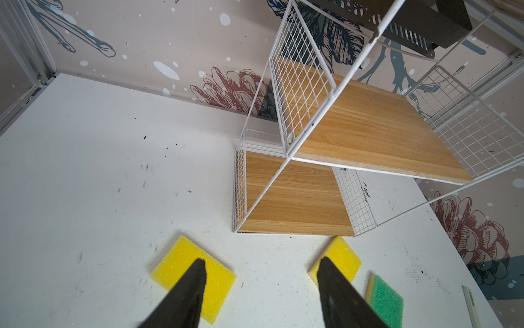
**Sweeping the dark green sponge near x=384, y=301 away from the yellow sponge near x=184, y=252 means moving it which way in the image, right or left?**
Right

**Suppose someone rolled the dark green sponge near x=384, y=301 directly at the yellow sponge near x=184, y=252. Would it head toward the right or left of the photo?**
Left

